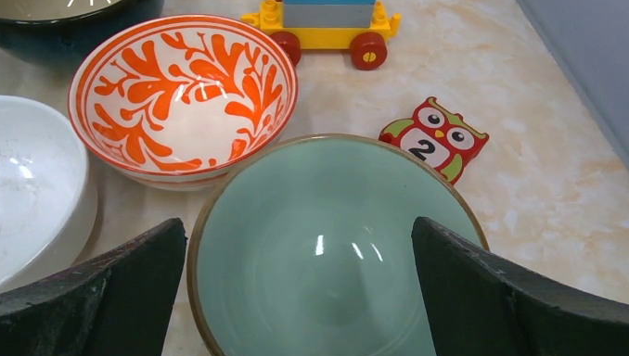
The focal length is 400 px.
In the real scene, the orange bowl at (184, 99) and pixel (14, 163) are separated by 10cm, point to point.
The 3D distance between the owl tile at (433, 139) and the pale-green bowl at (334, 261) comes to 11cm.
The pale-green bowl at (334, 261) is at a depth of 20cm.
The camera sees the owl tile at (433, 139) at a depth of 25cm.
